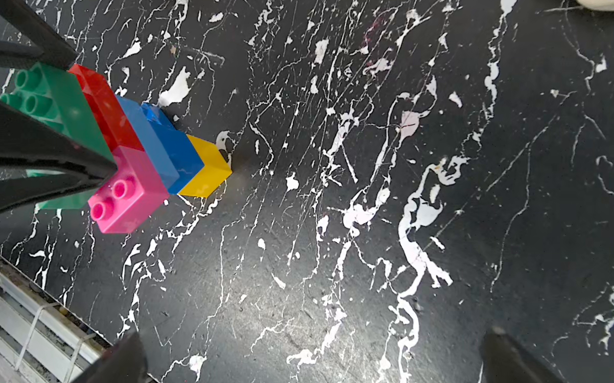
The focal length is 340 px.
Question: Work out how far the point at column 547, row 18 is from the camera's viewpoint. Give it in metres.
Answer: 0.220 m

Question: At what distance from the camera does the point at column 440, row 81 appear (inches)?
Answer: 9.5 in

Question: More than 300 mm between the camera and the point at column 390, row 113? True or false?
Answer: false

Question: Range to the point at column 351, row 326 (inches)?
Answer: 10.0 in

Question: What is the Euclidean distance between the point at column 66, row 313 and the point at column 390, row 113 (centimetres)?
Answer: 36.5 cm

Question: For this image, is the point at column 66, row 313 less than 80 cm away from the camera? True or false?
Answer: true

